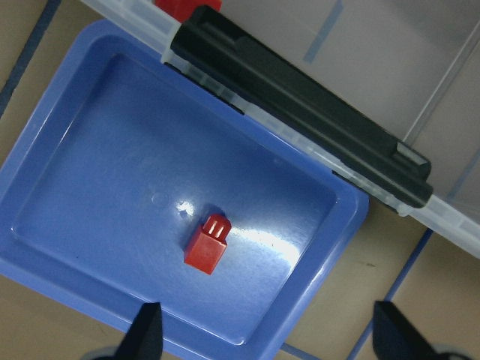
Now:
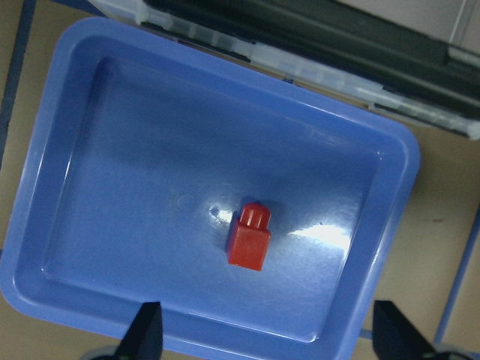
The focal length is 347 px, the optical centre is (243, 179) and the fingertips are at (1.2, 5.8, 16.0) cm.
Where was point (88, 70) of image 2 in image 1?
[102, 59]
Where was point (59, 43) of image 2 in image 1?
[82, 32]
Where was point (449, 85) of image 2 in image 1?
[389, 173]
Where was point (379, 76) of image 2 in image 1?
[338, 153]
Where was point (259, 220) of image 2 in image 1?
[219, 231]
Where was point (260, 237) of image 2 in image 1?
[217, 246]
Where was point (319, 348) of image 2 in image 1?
[244, 352]
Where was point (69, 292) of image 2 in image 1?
[33, 256]
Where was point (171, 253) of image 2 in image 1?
[135, 240]
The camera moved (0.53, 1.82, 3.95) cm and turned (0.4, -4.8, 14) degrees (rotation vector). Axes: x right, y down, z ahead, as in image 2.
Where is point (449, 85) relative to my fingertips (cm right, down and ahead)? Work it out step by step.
In image 1: (389, 173)
Lens distortion: small
Corrected for the turn = (389, 173) rotated by (-0.4, 4.8, -14) degrees = (418, 135)
Shift in y = 135 − 85 = 50 px
Pixels from centre = 135 − 179 = -44 px
Depth = (focal length × move down − pixels from centre × move ahead) ÷ shift = (347 × 1.82 − (-44) × 3.95) ÷ 50 = (631.54 − (-173.8)) ÷ 50 = 805.34 ÷ 50 = 16.1 cm
Right of the camera = (x − centre x) × depth ÷ focal length = (449 − 243) × 16.1 ÷ 347 = 9.6 cm
Down from the camera = (y − centre y) × depth ÷ focal length = (85 − 179) × 16.1 ÷ 347 = -4.4 cm
From the fingertips = (right, down, depth) − fingertips = (9.6, -4.4, 16.1) − (1.2, 5.8, 16.0) = (8.4, -10.2, 0.1) cm
If I closed now, would that point be between the fingertips? no
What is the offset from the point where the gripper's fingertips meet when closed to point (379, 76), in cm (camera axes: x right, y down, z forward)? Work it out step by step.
In image 1: (338, 153)
Lens distortion: small
Corrected for the turn = (338, 153) rotated by (-0.4, 4.8, -14) degrees = (361, 128)
Shift in y = 128 − 76 = 52 px
Pixels from centre = 128 − 179 = -51 px
Depth = (focal length × move down − pixels from centre × move ahead) ÷ shift = (347 × 1.82 − (-51) × 3.95) ÷ 52 = (631.54 − (-201.45)) ÷ 52 = 832.99 ÷ 52 = 16.0 cm
Right of the camera = (x − centre x) × depth ÷ focal length = (379 − 243) × 16.0 ÷ 347 = 6.3 cm
Down from the camera = (y − centre y) × depth ÷ focal length = (76 − 179) × 16.0 ÷ 347 = -4.7 cm
From the fingertips = (right, down, depth) − fingertips = (6.3, -4.7, 16.0) − (1.2, 5.8, 16.0) = (5.1, -10.5, 0.0) cm
If I closed now, would that point be between the fingertips? no
